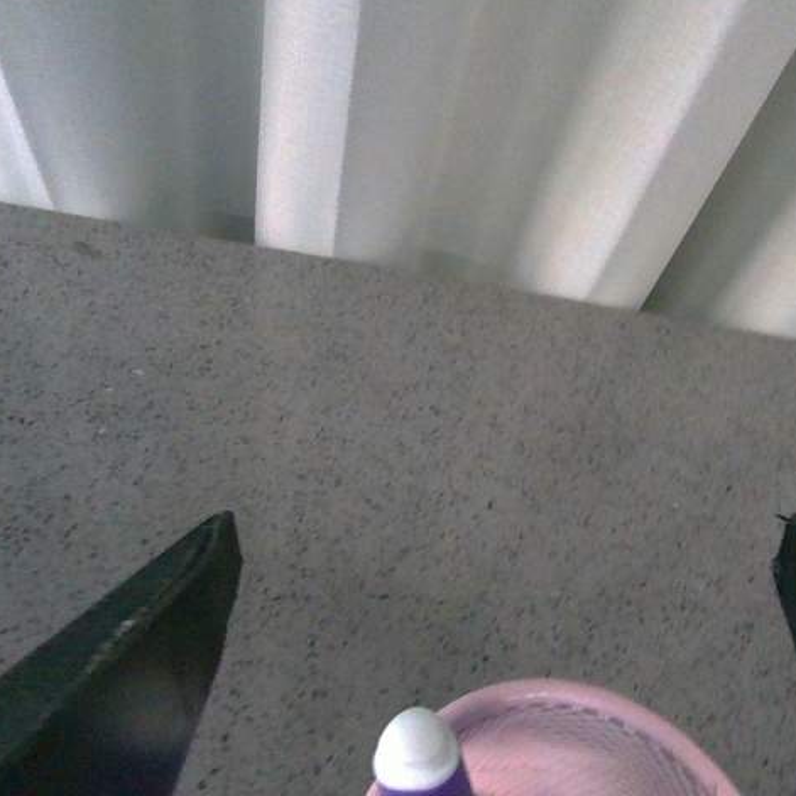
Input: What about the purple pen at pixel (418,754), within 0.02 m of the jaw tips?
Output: no
